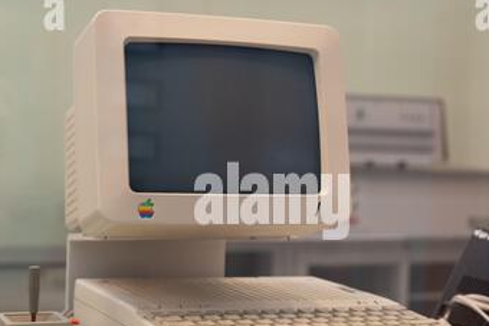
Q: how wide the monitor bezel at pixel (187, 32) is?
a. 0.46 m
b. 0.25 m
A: b.
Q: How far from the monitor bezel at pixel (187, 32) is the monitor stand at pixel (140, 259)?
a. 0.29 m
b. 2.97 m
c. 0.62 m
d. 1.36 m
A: a.
